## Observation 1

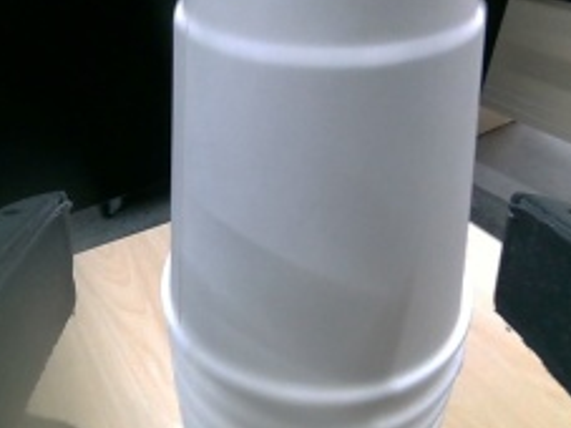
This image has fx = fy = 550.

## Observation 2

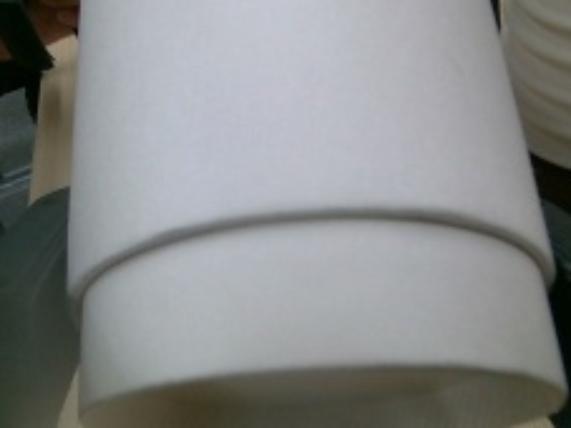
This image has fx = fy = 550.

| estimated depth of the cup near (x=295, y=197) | 5 cm |
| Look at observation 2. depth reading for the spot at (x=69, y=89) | 32 cm |
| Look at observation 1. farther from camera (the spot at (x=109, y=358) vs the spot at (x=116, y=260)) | the spot at (x=116, y=260) |
